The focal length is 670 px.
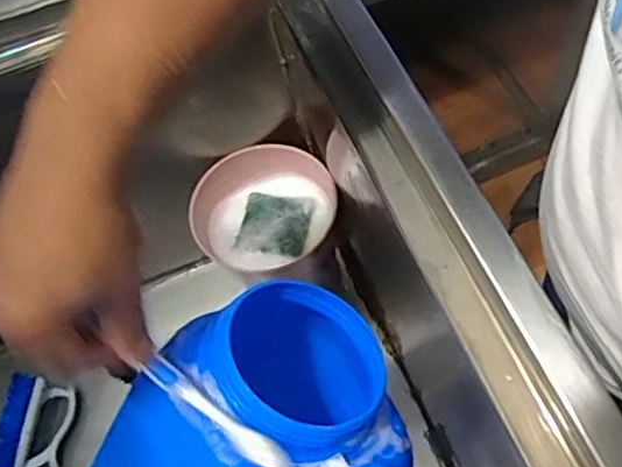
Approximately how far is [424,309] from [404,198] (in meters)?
0.40

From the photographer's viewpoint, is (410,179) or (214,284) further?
(214,284)

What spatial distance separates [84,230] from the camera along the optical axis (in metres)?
0.34

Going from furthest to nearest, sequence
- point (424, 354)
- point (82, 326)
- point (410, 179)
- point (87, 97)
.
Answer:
point (424, 354) > point (410, 179) > point (82, 326) > point (87, 97)

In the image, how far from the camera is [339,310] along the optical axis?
47.0cm

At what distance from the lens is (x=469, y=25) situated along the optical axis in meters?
1.59

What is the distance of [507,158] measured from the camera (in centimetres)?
154.2

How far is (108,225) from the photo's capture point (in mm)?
340

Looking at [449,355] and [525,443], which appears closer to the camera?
[525,443]

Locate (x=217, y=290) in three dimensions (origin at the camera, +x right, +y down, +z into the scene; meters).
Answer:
(-0.114, 0.073, 0.881)

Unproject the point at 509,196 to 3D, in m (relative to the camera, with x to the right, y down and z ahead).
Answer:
(0.439, -0.082, 1.429)

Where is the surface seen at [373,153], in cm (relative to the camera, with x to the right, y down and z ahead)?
(4.7, -5.9, 48.9)

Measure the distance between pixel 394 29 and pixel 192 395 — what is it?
140.2 cm

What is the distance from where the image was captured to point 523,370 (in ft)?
1.30

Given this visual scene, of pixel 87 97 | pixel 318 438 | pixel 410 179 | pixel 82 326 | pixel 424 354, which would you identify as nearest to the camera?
pixel 87 97

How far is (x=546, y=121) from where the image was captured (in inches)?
61.47

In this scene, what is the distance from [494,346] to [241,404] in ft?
0.52

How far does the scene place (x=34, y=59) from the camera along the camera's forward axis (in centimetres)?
57.8

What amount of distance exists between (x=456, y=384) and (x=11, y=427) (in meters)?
0.51

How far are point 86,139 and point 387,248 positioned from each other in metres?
0.59

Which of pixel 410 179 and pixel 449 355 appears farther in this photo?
pixel 449 355

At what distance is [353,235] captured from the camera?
893 mm

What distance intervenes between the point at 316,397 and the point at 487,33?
4.324 ft
